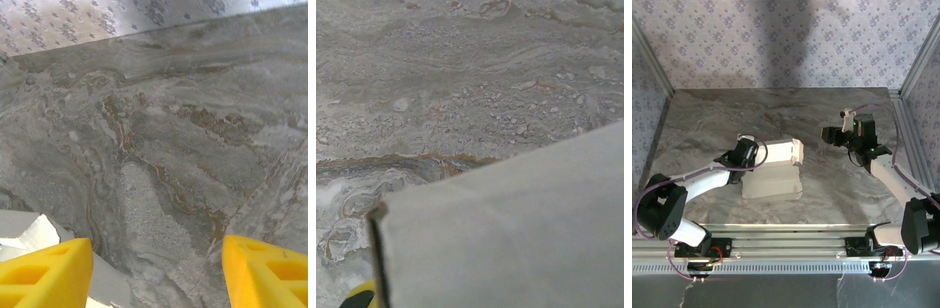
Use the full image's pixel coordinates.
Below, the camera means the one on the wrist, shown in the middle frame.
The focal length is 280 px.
[request] Must the jaws be moved left so they line up with the card near (x=538, y=240)? Return JSON.
[reply] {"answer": false}
[request] Give the along-axis distance from the fingertip plane to the card near (x=538, y=240). (in cm) Return JSON.
[reply] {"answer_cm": 4.0}
